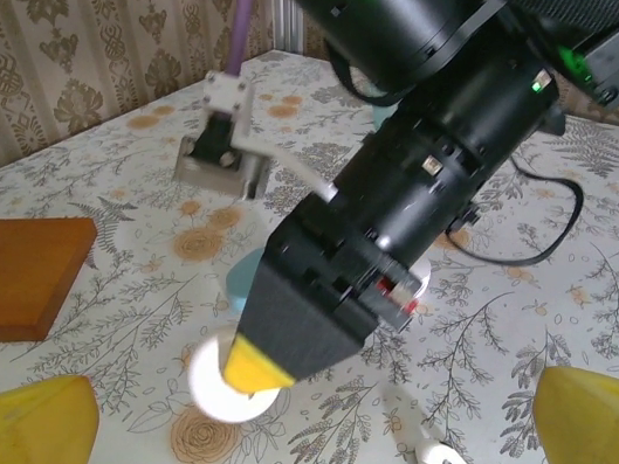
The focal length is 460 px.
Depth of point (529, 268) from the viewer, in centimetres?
37.7 cm.
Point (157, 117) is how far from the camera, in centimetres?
59.5 cm.
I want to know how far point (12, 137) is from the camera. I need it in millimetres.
508 mm.
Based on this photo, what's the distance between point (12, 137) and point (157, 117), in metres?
0.168 m.
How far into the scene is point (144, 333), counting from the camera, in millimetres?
319 mm.
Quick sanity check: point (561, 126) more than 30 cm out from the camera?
No.
